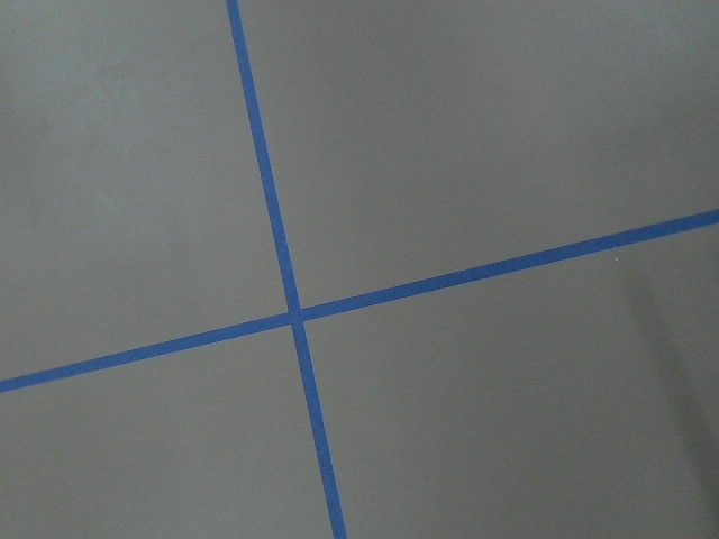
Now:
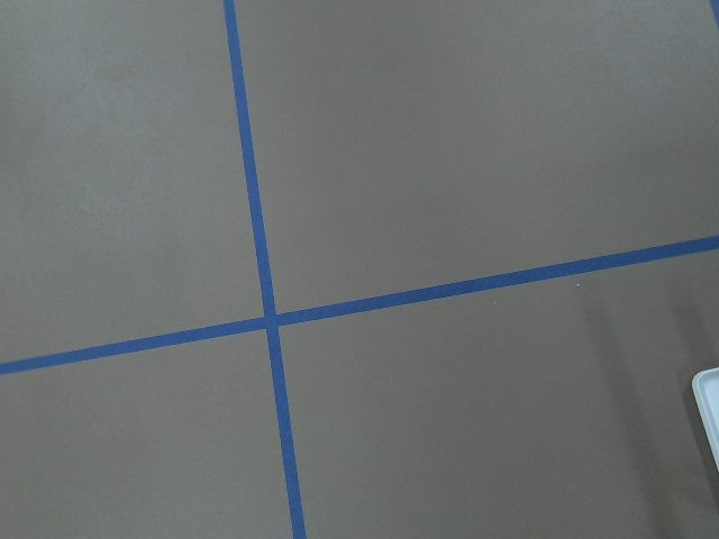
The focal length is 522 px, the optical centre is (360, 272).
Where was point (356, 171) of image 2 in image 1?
[374, 155]
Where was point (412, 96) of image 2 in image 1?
[428, 72]
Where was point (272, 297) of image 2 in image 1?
[295, 291]
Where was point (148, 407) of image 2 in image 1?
[175, 412]
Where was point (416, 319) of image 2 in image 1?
[446, 305]
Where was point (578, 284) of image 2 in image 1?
[615, 259]
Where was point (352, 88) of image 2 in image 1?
[364, 68]
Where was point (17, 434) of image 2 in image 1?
[42, 447]
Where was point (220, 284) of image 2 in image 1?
[240, 282]
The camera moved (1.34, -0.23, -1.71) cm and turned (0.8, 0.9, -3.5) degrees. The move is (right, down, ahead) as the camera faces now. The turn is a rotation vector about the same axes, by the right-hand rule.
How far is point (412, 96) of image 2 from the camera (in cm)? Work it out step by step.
Match in image 1: (428, 72)
Lens distortion: small
With the camera's turn undone = (428, 72) rotated by (-0.8, -0.9, 3.5) degrees = (431, 85)
Shift in x = 431 - 412 = 19 px
Pixels from centre = 431 - 360 = 71 px
Depth = (focal length × move right - pixels from centre × move ahead) / shift = (522 × 1.34 - 71 × (-1.71)) / 19 = (699.48 - (-121.41)) / 19 = 820.89 / 19 = 43.2 cm
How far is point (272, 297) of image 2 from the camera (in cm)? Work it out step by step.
Match in image 1: (295, 291)
Lens distortion: small
With the camera's turn undone = (295, 291) rotated by (-0.8, -0.9, 3.5) degrees = (285, 294)
Shift in x = 285 - 272 = 13 px
Pixels from centre = 285 - 360 = -75 px
Depth = (focal length × move right - pixels from centre × move ahead) / shift = (522 × 1.34 - (-75) × (-1.71)) / 13 = (699.48 - 128.25) / 13 = 571.23 / 13 = 43.9 cm
